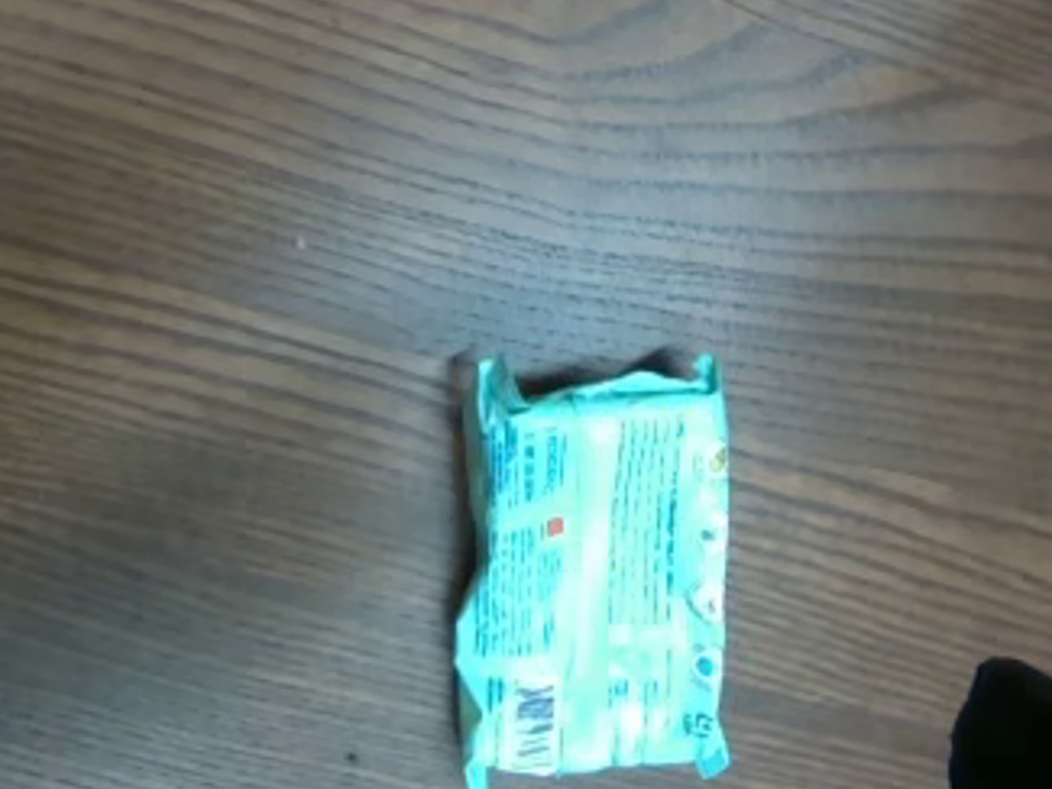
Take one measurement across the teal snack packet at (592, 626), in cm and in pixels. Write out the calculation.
True span ~ 11.0 cm
Opposite edges: (592, 386), (592, 771)
Span in pixels = 771 - 386 = 385 px
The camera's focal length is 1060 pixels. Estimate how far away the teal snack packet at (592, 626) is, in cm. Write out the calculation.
Depth = focal length * true span / span in pixels = 1060 * 11.0 / 385 = 30.3 cm
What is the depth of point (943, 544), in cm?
32.4
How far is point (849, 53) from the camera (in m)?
0.316
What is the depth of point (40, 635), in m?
0.290
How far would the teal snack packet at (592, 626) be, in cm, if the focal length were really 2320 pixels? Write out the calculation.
Depth = focal length * true span / span in pixels = 2320 * 11.0 / 385 = 66.3 cm
